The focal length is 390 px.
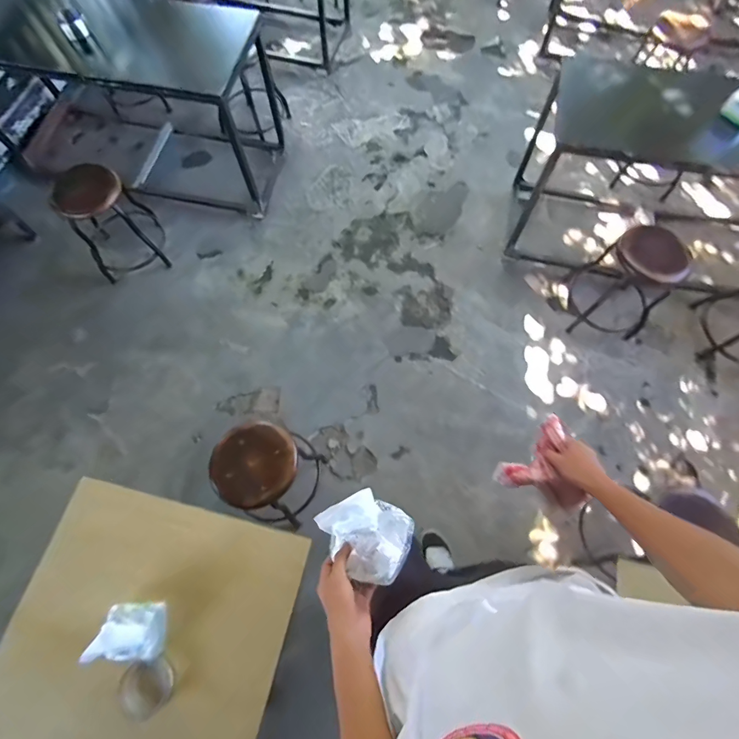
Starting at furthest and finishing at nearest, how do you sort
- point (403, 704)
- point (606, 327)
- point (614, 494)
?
point (606, 327)
point (614, 494)
point (403, 704)

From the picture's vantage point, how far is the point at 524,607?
40.8 centimetres

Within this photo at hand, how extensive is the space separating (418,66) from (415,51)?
102 millimetres

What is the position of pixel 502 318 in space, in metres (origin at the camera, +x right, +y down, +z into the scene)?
(0.564, -0.216, 1.663)

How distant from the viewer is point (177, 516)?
0.940 m

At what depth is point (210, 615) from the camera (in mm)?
896

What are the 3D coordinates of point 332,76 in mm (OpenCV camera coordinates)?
(-199, -1579, 2123)

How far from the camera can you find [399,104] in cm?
205.9

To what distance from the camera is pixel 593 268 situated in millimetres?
1729

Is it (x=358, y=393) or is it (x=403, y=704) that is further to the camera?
(x=358, y=393)

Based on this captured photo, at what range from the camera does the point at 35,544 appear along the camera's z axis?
1388 mm

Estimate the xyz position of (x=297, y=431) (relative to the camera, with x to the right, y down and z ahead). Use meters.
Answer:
(-0.276, 0.238, 1.507)

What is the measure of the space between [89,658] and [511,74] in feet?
9.324

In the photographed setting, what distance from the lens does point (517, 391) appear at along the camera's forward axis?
1568 millimetres

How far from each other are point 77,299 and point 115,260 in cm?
23.7

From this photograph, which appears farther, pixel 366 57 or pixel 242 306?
pixel 366 57

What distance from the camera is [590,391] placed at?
1.572 metres

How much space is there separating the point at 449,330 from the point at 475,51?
5.501 feet

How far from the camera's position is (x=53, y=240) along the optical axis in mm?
1785

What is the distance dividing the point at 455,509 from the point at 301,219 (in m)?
1.441

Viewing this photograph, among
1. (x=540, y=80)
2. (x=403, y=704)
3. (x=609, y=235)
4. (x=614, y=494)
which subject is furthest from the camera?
(x=540, y=80)

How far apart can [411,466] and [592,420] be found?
0.732 meters

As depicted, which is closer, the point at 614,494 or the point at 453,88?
the point at 614,494
